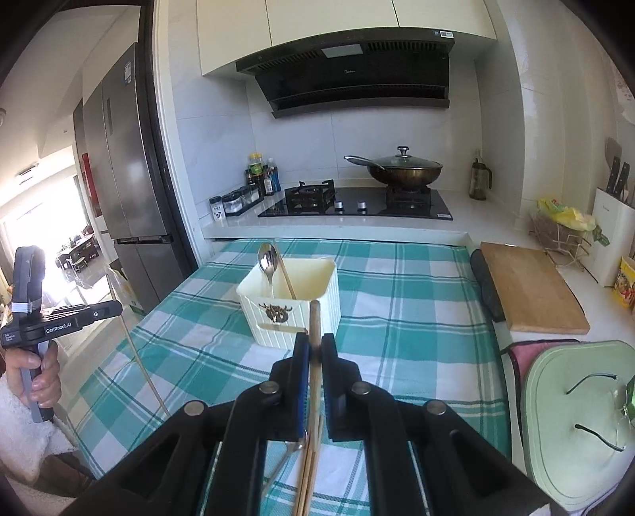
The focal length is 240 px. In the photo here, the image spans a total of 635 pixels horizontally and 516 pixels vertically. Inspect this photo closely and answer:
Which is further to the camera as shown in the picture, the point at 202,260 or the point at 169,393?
the point at 202,260

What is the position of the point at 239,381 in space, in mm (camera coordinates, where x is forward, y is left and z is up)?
(392, 133, -192)

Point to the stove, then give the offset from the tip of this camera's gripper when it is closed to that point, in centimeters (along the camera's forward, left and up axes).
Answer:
[357,205], offset (74.3, -16.4, 29.4)

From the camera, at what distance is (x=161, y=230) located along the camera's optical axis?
1010 mm

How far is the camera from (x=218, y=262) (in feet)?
2.647

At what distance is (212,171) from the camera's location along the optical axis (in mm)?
1003

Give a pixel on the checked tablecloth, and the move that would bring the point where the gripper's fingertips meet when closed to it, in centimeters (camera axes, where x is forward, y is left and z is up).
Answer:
(397, 278), offset (46.0, -21.0, 2.6)

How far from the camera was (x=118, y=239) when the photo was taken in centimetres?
126.3

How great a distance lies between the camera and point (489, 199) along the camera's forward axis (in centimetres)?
87.6

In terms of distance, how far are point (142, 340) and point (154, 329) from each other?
0.156ft

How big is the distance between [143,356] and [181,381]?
155mm

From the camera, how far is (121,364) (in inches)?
16.71

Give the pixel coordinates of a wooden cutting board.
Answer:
[532, 290]

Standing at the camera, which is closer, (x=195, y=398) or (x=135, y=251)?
(x=195, y=398)

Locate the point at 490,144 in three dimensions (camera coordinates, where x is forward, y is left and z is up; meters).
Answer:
(0.766, -0.803, 0.589)

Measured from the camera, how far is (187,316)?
1.851 feet

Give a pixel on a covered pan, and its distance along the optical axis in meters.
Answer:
[405,169], 0.765 meters

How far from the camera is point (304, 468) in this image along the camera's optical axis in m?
0.249

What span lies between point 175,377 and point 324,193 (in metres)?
0.891

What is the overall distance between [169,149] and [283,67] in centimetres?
62.0

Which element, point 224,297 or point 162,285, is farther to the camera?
point 162,285
